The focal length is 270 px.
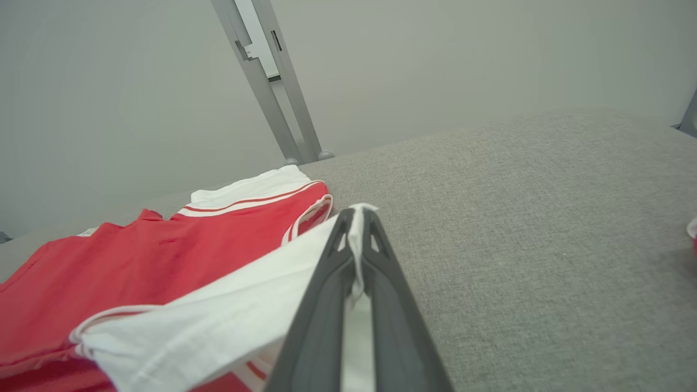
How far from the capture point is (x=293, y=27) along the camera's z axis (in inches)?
18.72

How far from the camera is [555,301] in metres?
0.141

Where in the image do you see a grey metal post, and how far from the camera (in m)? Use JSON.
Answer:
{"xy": [272, 81], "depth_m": 0.543}

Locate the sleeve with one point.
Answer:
[218, 321]

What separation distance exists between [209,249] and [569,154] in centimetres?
32.7

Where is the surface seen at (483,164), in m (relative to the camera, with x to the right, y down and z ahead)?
(0.129, -0.030, 0.250)

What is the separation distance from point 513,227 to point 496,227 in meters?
0.011

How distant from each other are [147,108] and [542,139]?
0.691 meters

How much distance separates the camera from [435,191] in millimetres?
234

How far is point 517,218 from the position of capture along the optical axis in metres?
0.190

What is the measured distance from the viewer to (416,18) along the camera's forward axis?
474mm

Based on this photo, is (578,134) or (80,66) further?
(80,66)

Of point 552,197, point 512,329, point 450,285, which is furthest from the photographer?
point 552,197

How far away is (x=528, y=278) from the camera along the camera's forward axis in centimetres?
15.4

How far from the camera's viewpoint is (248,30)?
0.474 m

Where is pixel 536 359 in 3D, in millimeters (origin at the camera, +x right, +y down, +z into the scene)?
(91, 78, 123)

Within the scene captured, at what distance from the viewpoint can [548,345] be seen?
4.97 inches

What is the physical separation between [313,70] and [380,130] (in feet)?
0.633

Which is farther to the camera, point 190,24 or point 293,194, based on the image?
point 190,24
